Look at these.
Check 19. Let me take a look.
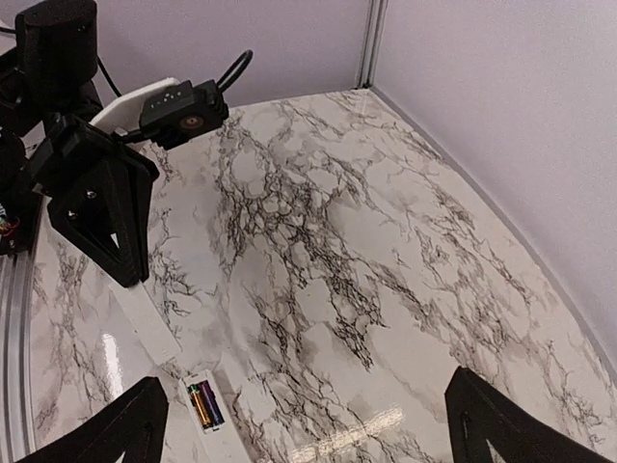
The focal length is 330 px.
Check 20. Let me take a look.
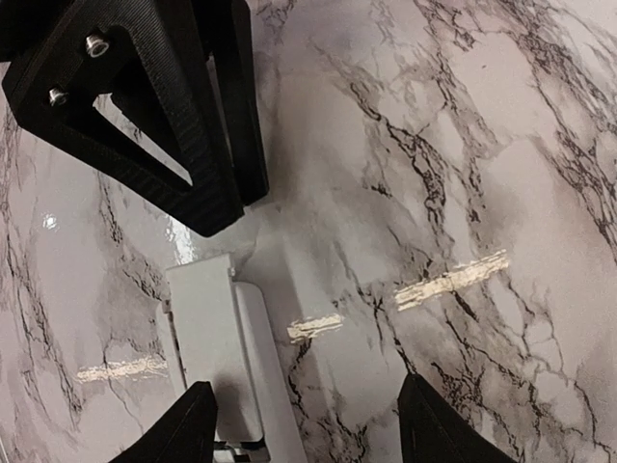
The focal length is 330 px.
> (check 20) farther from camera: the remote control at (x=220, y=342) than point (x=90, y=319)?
no
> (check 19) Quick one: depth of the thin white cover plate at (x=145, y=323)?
18.0 cm
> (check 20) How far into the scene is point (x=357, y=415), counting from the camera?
10.6 cm
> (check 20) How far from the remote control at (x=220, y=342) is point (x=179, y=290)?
2.3 cm
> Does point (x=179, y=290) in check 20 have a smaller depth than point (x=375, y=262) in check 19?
yes
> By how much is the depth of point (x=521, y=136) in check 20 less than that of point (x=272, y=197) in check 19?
36.7 cm
